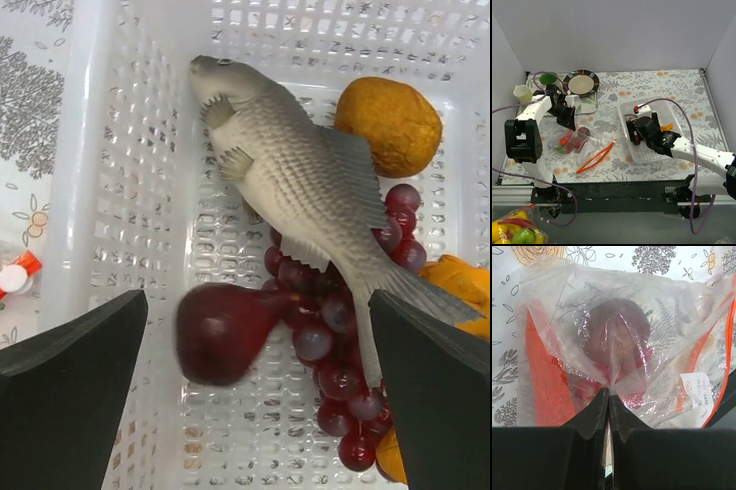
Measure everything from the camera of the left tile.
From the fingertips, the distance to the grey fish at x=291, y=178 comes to 8 centimetres.
